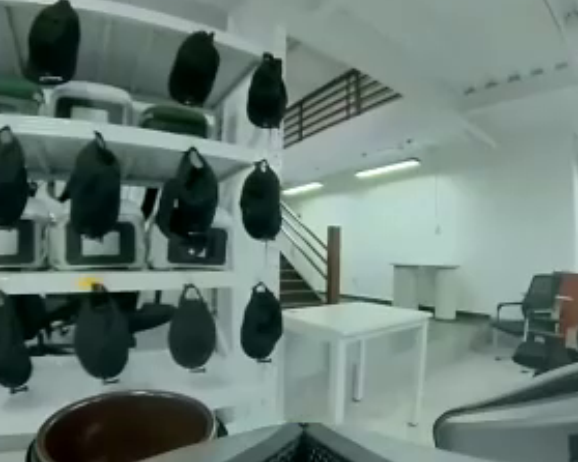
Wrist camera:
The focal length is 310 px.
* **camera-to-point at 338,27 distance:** 212 cm.
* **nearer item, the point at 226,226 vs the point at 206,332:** The point at 206,332.
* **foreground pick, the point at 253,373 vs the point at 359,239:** The point at 253,373.
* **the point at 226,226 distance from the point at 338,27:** 184 cm.
